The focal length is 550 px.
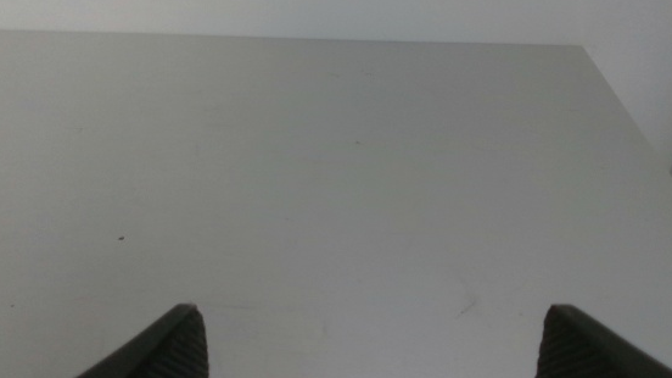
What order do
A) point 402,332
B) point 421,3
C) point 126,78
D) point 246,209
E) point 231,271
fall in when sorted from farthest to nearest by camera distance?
point 421,3
point 126,78
point 246,209
point 231,271
point 402,332

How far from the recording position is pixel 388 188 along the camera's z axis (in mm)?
391

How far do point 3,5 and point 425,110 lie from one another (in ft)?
1.623

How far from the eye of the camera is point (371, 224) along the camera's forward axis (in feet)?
1.172

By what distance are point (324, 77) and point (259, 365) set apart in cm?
33.5

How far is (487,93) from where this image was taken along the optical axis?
51.3 centimetres

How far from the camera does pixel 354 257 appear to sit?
0.332 m

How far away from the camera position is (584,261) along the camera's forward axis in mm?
328

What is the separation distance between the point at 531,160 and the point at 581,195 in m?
0.052

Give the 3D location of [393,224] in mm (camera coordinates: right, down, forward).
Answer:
(38, 23, 357)

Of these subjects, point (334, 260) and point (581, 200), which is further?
point (581, 200)

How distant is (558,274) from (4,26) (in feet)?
2.127

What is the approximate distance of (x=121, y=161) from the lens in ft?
1.365

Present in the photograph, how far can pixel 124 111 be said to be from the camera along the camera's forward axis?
47.9cm

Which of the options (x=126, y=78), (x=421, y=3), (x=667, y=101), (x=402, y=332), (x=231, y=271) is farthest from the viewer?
(x=667, y=101)

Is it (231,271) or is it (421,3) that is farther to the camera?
(421,3)

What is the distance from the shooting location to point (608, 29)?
59.7cm

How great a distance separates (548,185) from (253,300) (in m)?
0.224

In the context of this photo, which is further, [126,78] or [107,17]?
[107,17]

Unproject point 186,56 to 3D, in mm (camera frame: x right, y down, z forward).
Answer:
(-154, -137, 577)

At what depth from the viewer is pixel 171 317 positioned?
10.7 cm

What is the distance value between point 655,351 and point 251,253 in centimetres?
22.4

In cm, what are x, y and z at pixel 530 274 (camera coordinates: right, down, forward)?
(11.3, 5.0, 31.9)
